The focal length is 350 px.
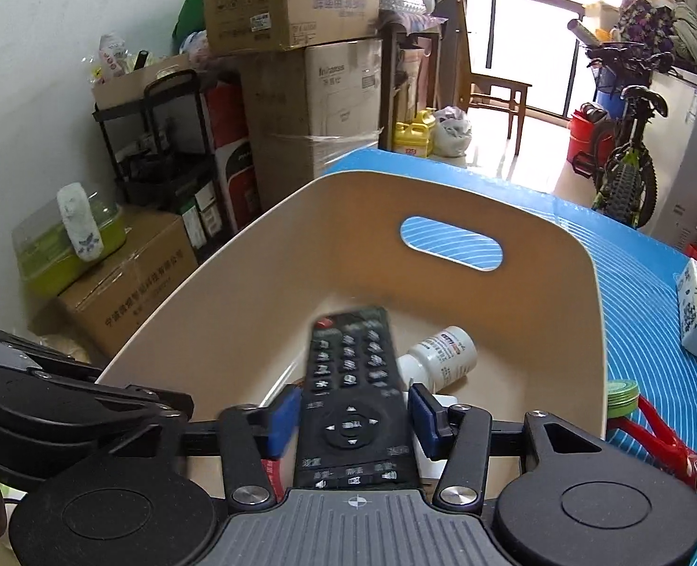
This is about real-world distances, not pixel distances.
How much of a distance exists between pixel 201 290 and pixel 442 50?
1.969 meters

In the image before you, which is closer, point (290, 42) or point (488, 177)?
point (488, 177)

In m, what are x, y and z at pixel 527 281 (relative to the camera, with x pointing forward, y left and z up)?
(0.235, -0.131, 0.003)

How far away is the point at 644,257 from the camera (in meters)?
0.370

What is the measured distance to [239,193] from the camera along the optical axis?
111.6 cm

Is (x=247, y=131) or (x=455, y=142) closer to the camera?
(x=247, y=131)

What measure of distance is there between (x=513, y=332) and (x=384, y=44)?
112.1 centimetres

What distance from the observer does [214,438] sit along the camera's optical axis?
8.0cm

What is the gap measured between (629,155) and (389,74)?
32.07 inches

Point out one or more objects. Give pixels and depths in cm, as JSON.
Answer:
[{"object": "bin", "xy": [265, 246], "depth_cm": 22.0}, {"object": "green tape roll", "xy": [623, 392], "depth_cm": 18.7}, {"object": "white pill bottle", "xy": [441, 354], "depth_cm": 23.0}, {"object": "black remote", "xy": [354, 373], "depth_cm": 15.2}]

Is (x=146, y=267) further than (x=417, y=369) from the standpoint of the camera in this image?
Yes

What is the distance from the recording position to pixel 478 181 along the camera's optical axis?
0.493 meters

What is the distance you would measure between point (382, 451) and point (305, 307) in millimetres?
184

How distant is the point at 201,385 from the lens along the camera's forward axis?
0.194 metres

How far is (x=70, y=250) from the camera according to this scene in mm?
658

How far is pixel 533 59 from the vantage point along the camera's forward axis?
85.52 inches

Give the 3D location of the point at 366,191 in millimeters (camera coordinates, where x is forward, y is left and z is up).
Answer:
(260, -13, 69)

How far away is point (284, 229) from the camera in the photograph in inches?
9.10
